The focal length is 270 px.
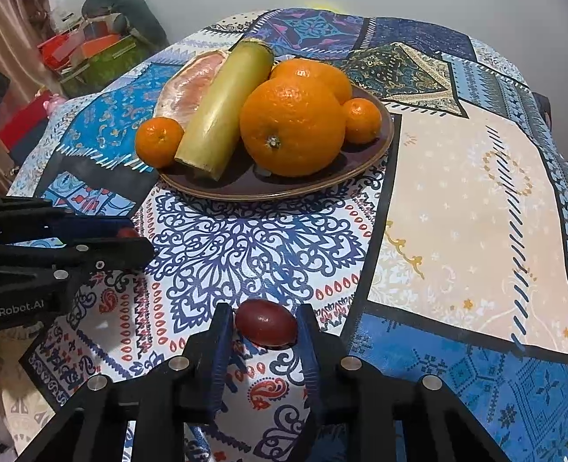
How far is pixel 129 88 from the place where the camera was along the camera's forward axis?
11.69 inches

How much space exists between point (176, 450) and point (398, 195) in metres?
0.173

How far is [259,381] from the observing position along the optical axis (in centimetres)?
10.5

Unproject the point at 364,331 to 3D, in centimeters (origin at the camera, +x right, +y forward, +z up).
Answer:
(3.9, 11.9, -4.7)

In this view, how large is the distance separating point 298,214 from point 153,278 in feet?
0.308

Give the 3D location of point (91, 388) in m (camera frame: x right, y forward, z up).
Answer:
(-0.056, 0.054, -0.046)

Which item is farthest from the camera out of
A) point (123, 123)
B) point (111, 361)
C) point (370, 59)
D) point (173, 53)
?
point (173, 53)

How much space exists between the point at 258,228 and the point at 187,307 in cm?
5.9

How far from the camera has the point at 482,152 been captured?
0.184 meters

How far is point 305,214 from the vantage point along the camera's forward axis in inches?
6.33

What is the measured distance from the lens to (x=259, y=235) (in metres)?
0.153

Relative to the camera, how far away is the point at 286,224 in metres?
0.155

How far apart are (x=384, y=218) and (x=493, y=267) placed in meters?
0.079

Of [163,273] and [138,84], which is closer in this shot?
[163,273]

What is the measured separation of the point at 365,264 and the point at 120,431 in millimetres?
132

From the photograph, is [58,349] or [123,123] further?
[123,123]

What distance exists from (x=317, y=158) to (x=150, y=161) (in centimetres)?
11.1

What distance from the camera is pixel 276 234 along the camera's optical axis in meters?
0.151

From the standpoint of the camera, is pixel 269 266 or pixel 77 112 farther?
pixel 77 112

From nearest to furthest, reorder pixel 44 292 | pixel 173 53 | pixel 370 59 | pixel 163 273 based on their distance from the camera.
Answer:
1. pixel 44 292
2. pixel 163 273
3. pixel 370 59
4. pixel 173 53

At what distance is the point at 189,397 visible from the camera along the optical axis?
6.3 cm

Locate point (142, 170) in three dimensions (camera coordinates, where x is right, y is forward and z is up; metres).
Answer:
(-0.120, 0.207, 0.054)

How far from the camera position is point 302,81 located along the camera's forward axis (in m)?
0.138
